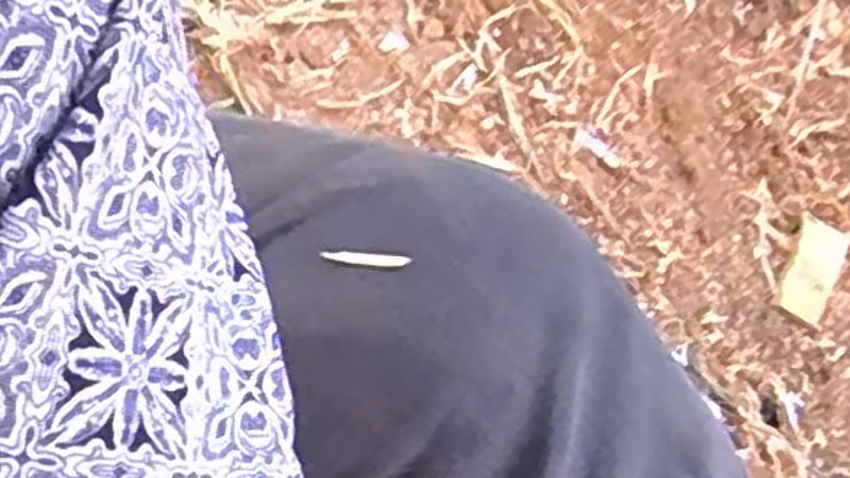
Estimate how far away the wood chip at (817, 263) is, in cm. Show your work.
Endpoints: (829, 224), (796, 318)
Real size ≈ 7.3 cm
Size in pixels = √((829 - 796)² + (318 - 224)²) = 100 px
Focal length ≈ 990 px
Distance = focal length × real size / size in pixels = 990 × 7.3 / 100 = 72.3 cm
